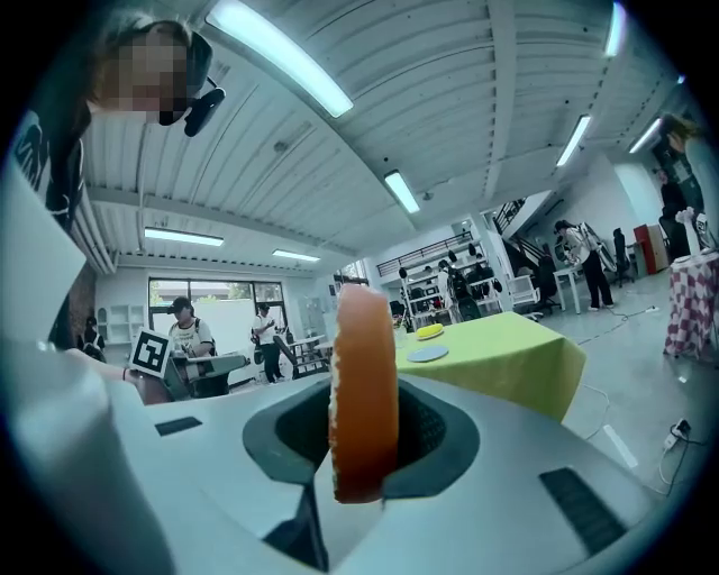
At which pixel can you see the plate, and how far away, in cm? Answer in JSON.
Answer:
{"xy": [427, 354], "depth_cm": 59.7}

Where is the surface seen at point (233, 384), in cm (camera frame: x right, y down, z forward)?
(-285.8, 212.9, 289.2)

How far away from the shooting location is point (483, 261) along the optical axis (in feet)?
10.069

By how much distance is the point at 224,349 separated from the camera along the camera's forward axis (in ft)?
10.744

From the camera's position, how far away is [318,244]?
3.715m

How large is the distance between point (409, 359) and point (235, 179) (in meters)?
2.616

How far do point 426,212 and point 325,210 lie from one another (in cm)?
233.4

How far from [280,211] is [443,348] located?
2.937 meters

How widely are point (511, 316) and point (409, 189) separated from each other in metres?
2.147

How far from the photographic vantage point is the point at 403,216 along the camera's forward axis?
10.714 ft

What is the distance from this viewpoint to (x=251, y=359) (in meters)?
3.396

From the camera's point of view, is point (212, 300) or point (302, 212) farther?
point (212, 300)

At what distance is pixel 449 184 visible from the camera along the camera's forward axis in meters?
2.709

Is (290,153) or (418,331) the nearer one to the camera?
(418,331)

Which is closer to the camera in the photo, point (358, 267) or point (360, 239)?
point (360, 239)

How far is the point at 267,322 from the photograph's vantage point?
299.4 cm

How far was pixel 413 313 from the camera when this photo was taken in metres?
3.998

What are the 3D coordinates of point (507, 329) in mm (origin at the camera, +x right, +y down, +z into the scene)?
(581, 167, 551)
